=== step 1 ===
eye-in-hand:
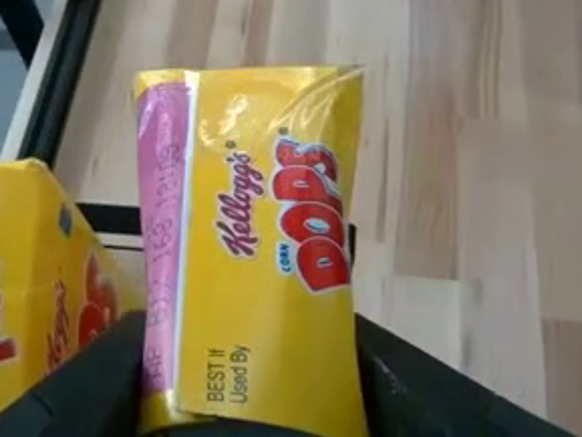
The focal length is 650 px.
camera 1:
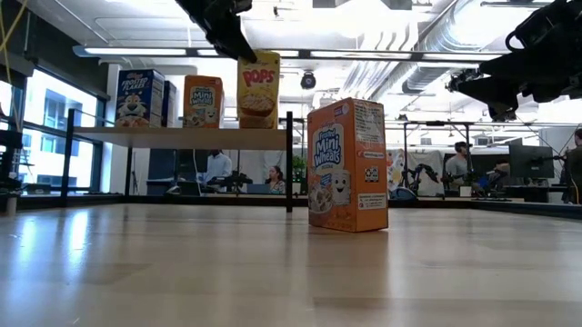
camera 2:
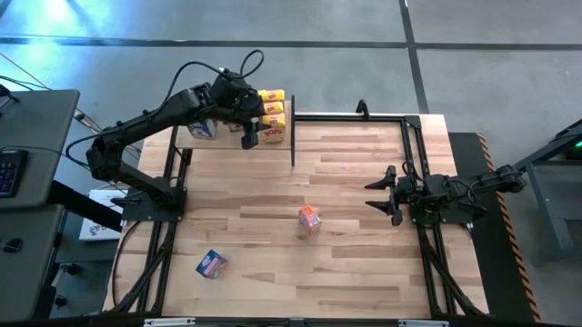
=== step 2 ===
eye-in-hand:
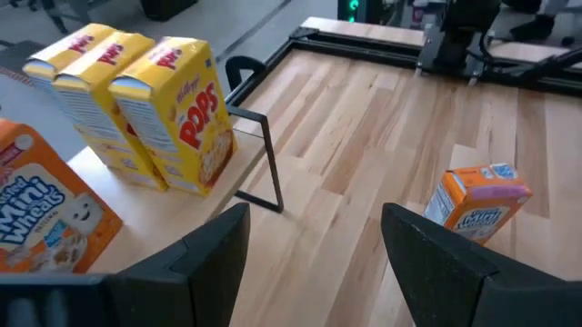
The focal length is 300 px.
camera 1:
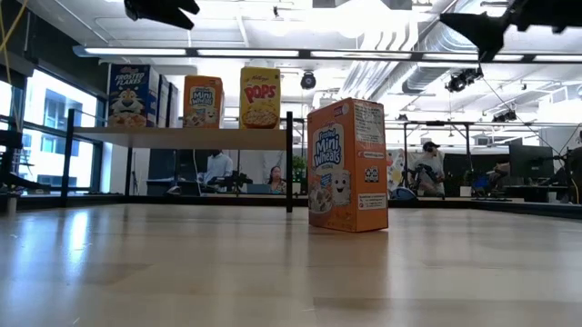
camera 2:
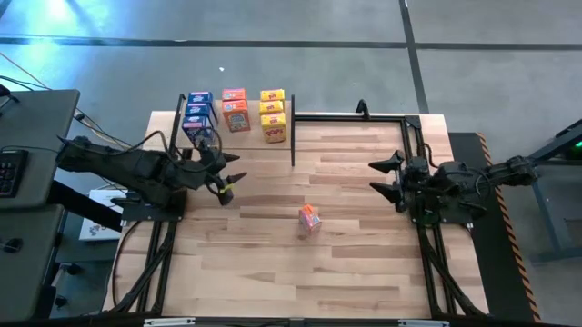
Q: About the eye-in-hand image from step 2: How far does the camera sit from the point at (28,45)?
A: 303.2 cm.
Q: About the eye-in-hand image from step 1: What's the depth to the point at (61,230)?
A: 14.4 cm.
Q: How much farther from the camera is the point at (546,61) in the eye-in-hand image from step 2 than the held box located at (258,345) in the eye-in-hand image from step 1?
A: 45.1 cm.
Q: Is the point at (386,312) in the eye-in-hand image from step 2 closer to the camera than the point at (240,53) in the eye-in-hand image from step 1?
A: Yep.
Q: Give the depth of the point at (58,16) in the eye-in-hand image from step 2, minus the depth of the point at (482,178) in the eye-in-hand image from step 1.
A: 277.3 cm.
